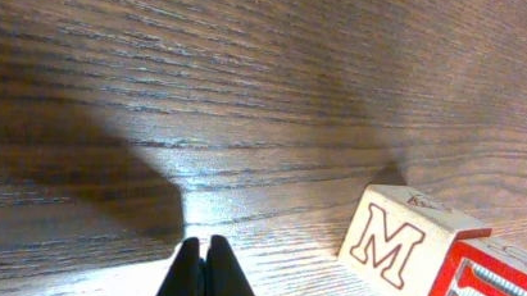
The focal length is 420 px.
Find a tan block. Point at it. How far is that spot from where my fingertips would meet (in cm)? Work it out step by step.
Where the fingertips would meet: at (204, 258), depth ≈ 9.5 cm
Tan block: at (405, 230), depth ≈ 12.8 cm
Ahead = object depth - fingertip depth = 12.8 - 9.5 = 3.3 cm
Right of the fingertips ≈ 6.2 cm
Down from the fingertips ≈ 0.3 cm
Distance = √(ahead² + right² + down²) = √(3.3² + 6.2² + 0.3²) = 7.0 cm
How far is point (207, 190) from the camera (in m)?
0.10
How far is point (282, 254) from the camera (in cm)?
12.7
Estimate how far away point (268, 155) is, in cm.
10.8
